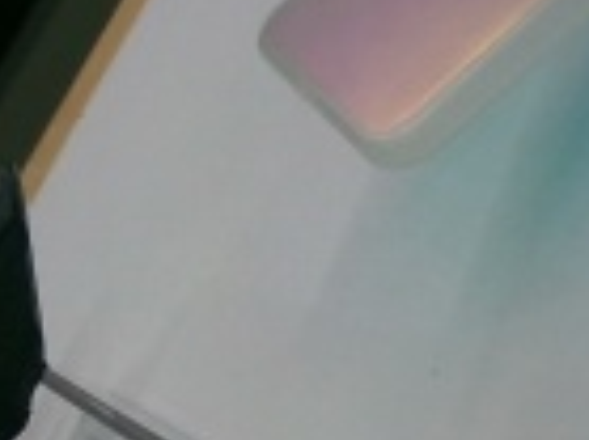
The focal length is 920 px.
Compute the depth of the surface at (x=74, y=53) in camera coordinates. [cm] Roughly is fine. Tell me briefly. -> Estimated at 187 cm.
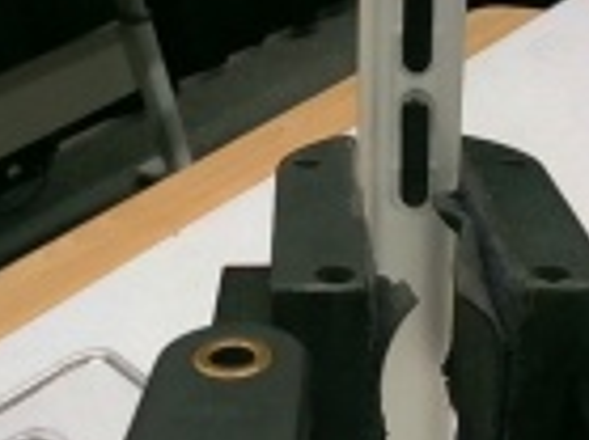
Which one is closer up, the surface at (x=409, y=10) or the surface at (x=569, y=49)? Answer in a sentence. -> It's the surface at (x=409, y=10).
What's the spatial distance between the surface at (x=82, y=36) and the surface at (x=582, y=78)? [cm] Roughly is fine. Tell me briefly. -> Just about 158 cm.
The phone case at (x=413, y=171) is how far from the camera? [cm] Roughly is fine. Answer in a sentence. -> I'd estimate 10 cm.
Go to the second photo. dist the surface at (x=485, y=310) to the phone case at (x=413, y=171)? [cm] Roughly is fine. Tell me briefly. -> Approximately 2 cm.
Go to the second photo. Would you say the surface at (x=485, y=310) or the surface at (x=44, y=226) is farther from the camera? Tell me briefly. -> Looks like the surface at (x=44, y=226).
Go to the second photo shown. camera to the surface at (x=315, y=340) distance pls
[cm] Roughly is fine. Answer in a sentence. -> Its depth is about 9 cm.
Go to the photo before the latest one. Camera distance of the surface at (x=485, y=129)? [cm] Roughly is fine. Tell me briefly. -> Estimated at 26 cm.
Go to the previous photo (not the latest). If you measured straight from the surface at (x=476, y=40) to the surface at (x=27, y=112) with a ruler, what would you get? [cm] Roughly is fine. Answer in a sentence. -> The distance is about 175 cm.
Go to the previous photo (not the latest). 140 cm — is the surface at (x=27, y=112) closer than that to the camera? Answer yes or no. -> No
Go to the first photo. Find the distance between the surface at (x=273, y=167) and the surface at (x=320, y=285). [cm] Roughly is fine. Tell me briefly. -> Around 7 cm, point to point.
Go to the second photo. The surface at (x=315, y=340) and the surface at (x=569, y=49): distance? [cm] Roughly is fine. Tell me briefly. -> Around 56 cm.
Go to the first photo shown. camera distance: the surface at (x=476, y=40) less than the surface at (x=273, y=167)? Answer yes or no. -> Yes
